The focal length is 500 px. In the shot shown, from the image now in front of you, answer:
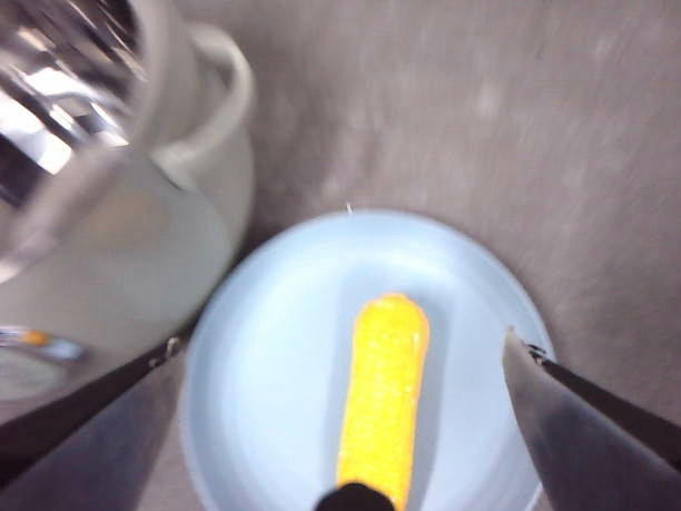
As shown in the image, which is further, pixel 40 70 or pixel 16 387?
pixel 40 70

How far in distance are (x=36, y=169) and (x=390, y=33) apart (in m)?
0.27

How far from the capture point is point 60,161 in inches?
13.50

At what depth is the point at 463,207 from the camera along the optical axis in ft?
1.04

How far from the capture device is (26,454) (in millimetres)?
76

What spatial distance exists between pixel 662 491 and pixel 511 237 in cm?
23.8

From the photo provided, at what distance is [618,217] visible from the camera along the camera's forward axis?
0.30m

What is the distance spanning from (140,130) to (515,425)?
0.23 metres

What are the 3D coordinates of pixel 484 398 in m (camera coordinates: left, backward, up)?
(-0.077, -0.269, -0.077)

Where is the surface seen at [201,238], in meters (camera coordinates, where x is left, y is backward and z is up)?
(0.073, -0.266, 0.009)

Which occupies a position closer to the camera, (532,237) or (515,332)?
(515,332)

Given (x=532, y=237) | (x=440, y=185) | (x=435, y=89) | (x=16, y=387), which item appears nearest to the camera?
(x=16, y=387)

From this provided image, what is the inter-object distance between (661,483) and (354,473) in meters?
0.18

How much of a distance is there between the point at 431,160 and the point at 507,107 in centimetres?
6.4

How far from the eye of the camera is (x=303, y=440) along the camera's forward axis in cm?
27.7

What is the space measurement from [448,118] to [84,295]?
250 mm

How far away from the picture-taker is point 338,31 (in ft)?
1.29

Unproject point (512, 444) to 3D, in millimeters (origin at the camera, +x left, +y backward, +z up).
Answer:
(-88, -257, -97)

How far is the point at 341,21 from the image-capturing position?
0.40 m

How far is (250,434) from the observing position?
0.28 meters

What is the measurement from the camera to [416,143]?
343 millimetres

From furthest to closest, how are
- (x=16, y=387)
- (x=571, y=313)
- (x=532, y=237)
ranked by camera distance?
(x=532, y=237) > (x=571, y=313) > (x=16, y=387)

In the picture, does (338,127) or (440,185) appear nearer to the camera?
(440,185)
